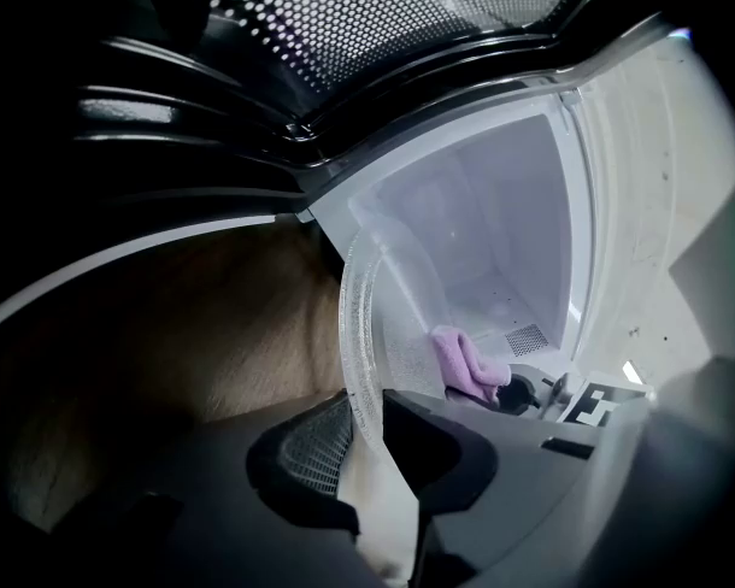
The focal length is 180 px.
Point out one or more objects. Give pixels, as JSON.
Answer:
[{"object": "plate", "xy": [386, 328]}]

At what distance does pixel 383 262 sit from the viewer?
15.4cm

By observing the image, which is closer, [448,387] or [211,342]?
[211,342]

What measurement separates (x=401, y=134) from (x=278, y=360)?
0.467 ft

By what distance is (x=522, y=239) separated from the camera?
0.821ft

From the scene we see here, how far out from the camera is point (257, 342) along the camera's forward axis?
8.4 centimetres

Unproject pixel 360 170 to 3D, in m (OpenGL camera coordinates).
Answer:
(-0.005, 0.087, -0.115)

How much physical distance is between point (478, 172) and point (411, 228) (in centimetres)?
17.7

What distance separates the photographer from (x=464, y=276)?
16.42 inches

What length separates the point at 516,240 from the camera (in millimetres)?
269

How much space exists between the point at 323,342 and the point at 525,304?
0.351 metres

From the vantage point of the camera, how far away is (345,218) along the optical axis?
14.2 centimetres

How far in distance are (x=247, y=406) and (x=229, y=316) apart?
43 millimetres

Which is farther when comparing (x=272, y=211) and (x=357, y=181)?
(x=357, y=181)

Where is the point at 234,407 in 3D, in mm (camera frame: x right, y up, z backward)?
(-58, -49, -60)

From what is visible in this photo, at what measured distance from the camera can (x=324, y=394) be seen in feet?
0.363

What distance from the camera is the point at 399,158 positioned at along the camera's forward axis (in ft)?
0.363

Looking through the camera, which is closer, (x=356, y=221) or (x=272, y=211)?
(x=272, y=211)
